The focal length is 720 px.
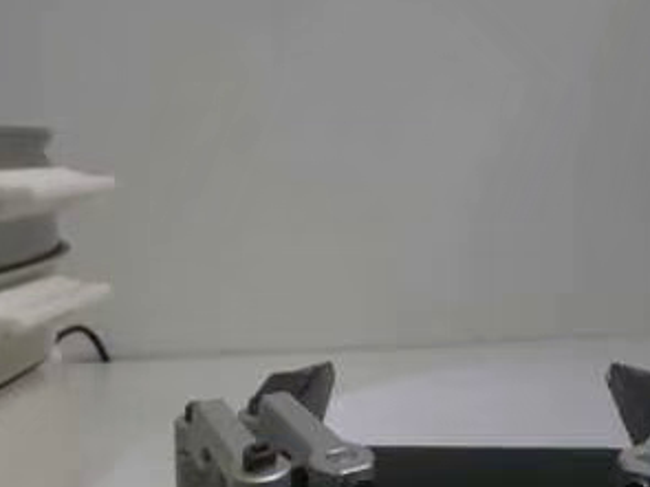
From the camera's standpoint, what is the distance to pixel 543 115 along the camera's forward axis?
0.657 m

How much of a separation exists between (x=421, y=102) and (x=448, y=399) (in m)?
0.288

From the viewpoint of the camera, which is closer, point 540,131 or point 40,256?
point 40,256

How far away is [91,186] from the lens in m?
0.413

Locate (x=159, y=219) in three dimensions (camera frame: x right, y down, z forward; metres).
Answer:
(-0.156, -0.024, 0.733)

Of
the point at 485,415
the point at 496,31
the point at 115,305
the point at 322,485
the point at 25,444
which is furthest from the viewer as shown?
the point at 115,305

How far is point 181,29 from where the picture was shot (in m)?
0.702

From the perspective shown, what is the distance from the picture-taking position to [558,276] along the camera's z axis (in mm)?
678

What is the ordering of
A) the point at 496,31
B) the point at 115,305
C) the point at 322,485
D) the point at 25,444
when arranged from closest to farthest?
the point at 322,485
the point at 25,444
the point at 496,31
the point at 115,305

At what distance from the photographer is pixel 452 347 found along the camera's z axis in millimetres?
693

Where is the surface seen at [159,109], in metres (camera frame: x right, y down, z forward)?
(-0.154, -0.129, 0.717)

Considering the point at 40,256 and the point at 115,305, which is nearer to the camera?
the point at 40,256

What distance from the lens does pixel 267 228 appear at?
28.21 inches

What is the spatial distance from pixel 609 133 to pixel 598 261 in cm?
12.4

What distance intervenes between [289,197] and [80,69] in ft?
0.769

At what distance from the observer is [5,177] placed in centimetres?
37.0

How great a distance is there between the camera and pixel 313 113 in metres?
0.691

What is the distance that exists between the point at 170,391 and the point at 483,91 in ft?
1.271

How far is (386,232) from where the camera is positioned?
0.698 meters

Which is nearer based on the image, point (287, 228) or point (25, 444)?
point (25, 444)

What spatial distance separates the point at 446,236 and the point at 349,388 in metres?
0.180

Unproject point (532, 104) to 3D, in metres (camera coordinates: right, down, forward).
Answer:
(0.196, -0.131, 0.657)

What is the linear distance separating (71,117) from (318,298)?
0.966 feet
